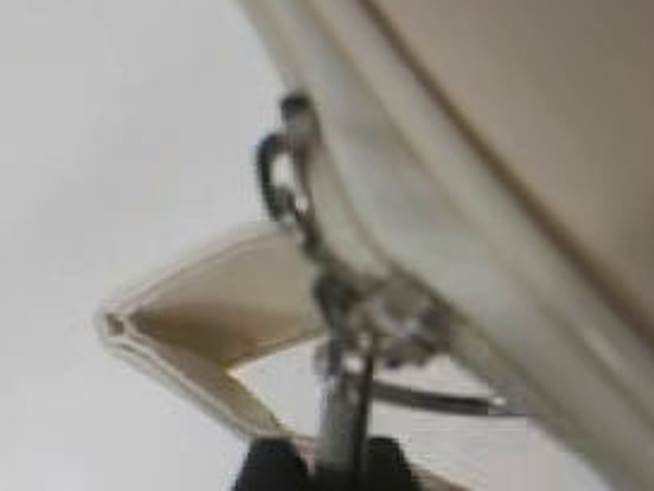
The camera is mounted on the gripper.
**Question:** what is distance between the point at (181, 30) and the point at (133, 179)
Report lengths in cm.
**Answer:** 3.6cm

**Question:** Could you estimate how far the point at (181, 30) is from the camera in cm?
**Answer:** 27.0cm

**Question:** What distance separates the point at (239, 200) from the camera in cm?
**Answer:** 25.1cm

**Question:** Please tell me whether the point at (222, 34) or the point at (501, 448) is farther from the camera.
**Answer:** the point at (222, 34)

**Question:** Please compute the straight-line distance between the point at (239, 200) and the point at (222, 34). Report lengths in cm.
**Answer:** 4.0cm

